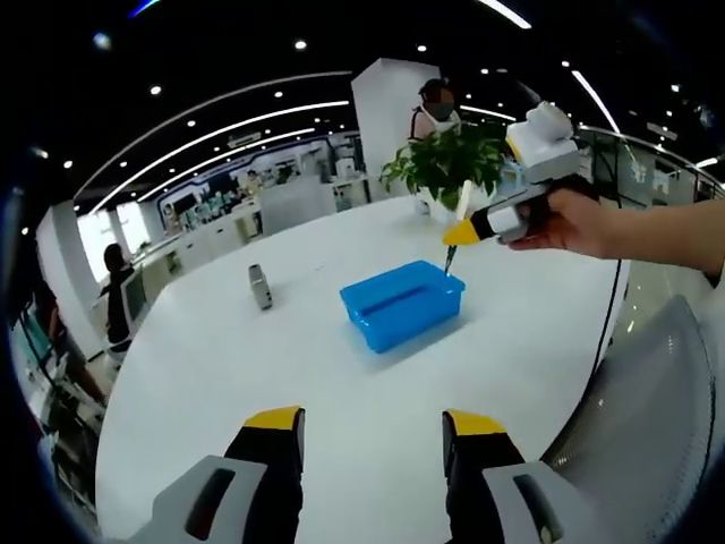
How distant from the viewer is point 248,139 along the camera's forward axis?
394.5 cm

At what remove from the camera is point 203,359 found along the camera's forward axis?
1.189 feet

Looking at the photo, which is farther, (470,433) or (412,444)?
(412,444)

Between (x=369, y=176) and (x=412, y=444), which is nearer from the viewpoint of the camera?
(x=412, y=444)

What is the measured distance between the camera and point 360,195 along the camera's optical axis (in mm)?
3893

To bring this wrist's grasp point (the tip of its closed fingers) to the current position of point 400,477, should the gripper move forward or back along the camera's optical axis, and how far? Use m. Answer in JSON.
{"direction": "forward", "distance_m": 0.068}

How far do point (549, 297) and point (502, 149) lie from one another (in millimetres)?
523

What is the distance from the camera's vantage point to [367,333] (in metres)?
0.319

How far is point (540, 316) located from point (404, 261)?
0.330 metres

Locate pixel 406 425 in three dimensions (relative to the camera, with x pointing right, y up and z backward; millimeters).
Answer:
(34, -145, -234)

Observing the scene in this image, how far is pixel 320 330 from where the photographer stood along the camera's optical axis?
0.396 metres

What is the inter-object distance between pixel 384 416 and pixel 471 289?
11.27 inches

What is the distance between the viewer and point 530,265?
460 mm

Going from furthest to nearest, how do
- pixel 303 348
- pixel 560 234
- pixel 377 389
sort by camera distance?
1. pixel 303 348
2. pixel 377 389
3. pixel 560 234

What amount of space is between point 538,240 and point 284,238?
90.8 cm

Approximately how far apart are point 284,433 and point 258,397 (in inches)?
10.36

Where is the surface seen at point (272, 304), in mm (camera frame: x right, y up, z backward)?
(-227, -22, -492)

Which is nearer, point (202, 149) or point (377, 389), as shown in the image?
point (377, 389)

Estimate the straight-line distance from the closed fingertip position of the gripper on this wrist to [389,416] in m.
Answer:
0.155

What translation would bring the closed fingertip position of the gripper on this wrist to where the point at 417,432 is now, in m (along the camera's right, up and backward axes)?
(0.042, -0.091, -0.109)

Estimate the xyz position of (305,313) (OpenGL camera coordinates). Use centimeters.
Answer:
(-13.4, -3.7, -44.4)

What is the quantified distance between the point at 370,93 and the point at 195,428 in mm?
4009

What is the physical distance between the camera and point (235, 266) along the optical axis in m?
0.759

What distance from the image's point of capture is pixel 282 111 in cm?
322.8

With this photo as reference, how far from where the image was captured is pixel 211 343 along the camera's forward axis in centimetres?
40.3

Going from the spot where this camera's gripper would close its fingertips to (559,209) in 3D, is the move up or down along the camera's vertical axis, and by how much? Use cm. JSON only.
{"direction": "up", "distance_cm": 14.0}

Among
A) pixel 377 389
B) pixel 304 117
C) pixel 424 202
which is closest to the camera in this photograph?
pixel 377 389
